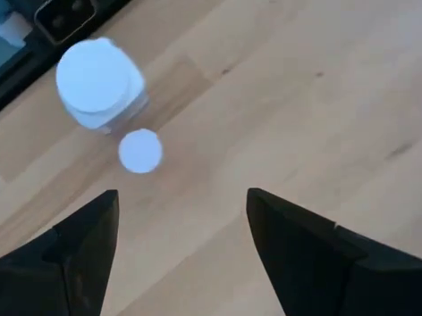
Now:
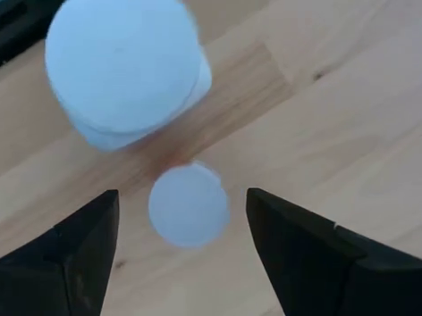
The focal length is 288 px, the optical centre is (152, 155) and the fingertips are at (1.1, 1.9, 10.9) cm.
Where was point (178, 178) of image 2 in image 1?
[133, 137]
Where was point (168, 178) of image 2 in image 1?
[129, 138]
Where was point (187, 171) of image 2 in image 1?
[138, 132]
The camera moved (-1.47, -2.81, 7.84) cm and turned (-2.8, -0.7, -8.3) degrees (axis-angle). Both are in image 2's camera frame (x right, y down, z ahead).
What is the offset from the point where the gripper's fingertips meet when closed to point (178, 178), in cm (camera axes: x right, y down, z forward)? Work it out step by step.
Same point in image 1: (133, 137)
Lens distortion: small
Without the rotation = (133, 137) rotated by (2.8, 0.7, 8.3) degrees = (140, 121)
Shift in y = 121 - 178 = -57 px
Pixels from centre = 121 - 155 = -34 px
Depth = (focal length * move down - pixels from centre * move ahead) / shift = (288 * (-2.81) - (-34) * 7.84) / (-57) = (-809.28 - (-266.56)) / (-57) = -542.72 / (-57) = 9.5 cm
Right of the camera = (x - centre x) * depth / focal length = (178 - 152) * 9.5 / 288 = 0.9 cm
Down from the camera = (y - centre y) * depth / focal length = (178 - 155) * 9.5 / 288 = 0.8 cm
Offset = (right, down, depth) - fingertips = (0.9, 0.8, 9.5) - (1.1, 1.9, 10.9) = (-0.2, -1.1, -1.4) cm
Between the fingers? maybe
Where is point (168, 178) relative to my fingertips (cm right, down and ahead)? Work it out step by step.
Same point in image 1: (129, 138)
Lens distortion: small
Without the rotation = (129, 138) rotated by (2.8, 0.7, 8.3) degrees = (136, 121)
Shift in y = 121 - 178 = -57 px
Pixels from centre = 121 - 155 = -34 px
Depth = (focal length * move down - pixels from centre * move ahead) / shift = (288 * (-2.81) - (-34) * 7.84) / (-57) = (-809.28 - (-266.56)) / (-57) = -542.72 / (-57) = 9.5 cm
Right of the camera = (x - centre x) * depth / focal length = (168 - 152) * 9.5 / 288 = 0.5 cm
Down from the camera = (y - centre y) * depth / focal length = (178 - 155) * 9.5 / 288 = 0.8 cm
Offset = (right, down, depth) - fingertips = (0.5, 0.8, 9.5) - (1.1, 1.9, 10.9) = (-0.6, -1.1, -1.4) cm
Between the fingers? maybe
